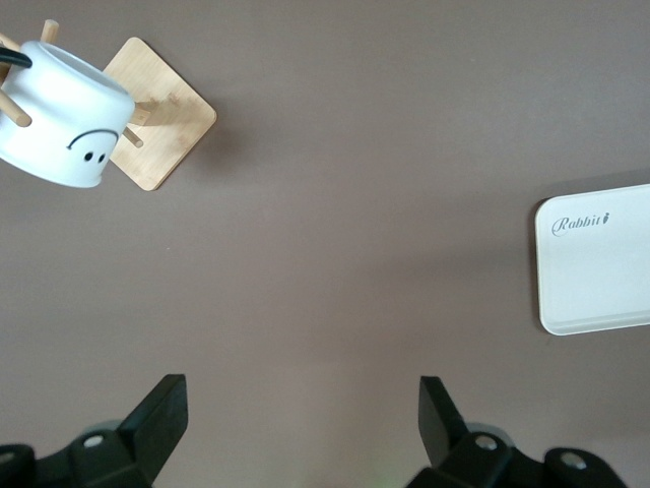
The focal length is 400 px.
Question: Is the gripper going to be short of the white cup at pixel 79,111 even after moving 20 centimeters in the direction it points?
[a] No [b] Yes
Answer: a

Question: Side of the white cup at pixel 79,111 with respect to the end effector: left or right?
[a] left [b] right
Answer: a

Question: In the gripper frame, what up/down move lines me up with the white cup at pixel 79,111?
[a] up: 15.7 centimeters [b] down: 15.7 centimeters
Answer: a

